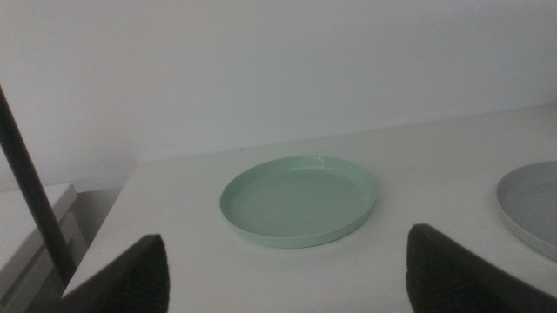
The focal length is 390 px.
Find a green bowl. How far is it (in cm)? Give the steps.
Position in the image: (300, 201)
Edge pixels: (219, 202), (375, 202)
Size in pixels = 375 - 219 = 156 px
Real size ~ 17.8 cm
Depth = focal length * real size / size in pixels = 390 * 17.8 / 156 = 44.5 cm
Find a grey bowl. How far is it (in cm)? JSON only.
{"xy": [530, 204], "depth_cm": 40.0}
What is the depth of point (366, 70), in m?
0.59
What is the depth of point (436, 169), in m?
0.50
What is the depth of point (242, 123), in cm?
61.5
